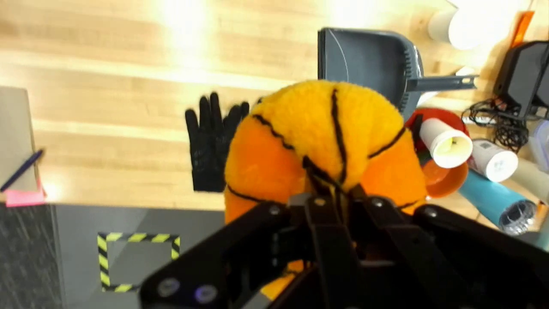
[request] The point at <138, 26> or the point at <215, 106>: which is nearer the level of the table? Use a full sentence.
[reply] The one that's lower is the point at <138, 26>.
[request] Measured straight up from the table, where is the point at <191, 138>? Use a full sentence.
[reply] Relative to the table, the height of the point at <191, 138> is 0.7 inches.
